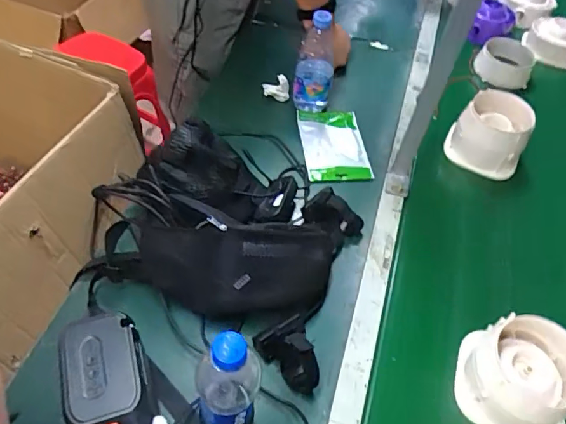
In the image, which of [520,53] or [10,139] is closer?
[10,139]

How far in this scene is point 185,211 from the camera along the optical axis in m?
0.639

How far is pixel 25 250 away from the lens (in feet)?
2.028

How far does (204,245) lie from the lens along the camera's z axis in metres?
0.619

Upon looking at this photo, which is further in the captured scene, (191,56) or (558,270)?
(191,56)

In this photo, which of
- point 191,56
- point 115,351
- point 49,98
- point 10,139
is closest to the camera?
point 115,351

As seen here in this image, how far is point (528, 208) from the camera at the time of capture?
102.5 centimetres

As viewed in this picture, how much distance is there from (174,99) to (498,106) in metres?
0.836

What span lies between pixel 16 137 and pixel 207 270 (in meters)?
0.551

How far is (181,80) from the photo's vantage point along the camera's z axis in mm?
1237

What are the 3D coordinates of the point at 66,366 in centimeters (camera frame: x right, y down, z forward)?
(-21.1, 15.0, 46.0)

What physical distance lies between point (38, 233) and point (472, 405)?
609 millimetres

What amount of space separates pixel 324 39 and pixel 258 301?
0.474 meters

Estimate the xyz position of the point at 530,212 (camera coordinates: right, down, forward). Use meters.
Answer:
(0.534, 0.001, 1.022)

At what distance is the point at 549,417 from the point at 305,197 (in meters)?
0.451

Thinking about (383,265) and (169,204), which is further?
(383,265)

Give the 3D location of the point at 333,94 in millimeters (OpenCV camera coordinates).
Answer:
(109, -252, 1010)

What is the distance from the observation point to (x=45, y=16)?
1.451 meters

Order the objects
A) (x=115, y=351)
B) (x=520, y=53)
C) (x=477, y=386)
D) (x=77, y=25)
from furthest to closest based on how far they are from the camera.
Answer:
(x=77, y=25), (x=520, y=53), (x=477, y=386), (x=115, y=351)

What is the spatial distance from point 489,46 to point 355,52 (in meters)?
0.290

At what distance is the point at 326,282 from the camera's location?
694 mm

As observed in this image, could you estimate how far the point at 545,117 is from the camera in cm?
105.9

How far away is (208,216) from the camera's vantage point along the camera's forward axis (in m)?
0.616
